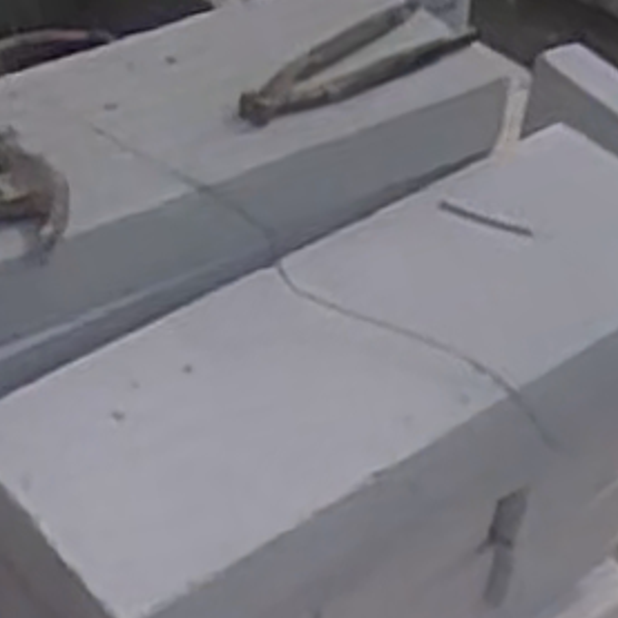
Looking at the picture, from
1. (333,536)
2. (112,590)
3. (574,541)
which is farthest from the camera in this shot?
(574,541)

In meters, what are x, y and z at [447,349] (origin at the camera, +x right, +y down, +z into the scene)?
(0.096, 0.028, 1.080)

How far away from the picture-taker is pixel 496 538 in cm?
122.9

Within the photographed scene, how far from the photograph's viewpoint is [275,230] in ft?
3.643

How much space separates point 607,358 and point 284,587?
307mm

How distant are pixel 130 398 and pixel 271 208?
0.604 feet

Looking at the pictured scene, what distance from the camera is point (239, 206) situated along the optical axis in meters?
1.095

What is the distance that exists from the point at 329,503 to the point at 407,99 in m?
0.355

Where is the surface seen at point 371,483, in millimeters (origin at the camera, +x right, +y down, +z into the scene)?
(39, 111, 996)

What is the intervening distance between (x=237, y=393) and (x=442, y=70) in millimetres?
337

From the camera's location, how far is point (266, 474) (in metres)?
0.979

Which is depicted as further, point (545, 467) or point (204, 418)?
point (545, 467)

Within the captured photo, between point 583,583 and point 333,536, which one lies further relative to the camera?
point 583,583

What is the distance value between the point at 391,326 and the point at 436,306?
0.050 meters

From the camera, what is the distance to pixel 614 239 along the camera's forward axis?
3.863 feet

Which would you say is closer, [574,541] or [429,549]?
[429,549]

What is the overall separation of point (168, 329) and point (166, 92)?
189 millimetres

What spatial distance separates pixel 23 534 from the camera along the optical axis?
96.1 centimetres

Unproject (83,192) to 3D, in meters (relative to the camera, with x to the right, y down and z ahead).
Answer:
(-0.156, -0.080, 1.052)

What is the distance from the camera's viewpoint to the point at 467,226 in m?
1.184

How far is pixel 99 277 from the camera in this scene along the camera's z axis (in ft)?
3.443

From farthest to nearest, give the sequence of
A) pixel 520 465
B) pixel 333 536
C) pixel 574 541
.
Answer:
1. pixel 574 541
2. pixel 520 465
3. pixel 333 536

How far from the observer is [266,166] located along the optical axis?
1.108m
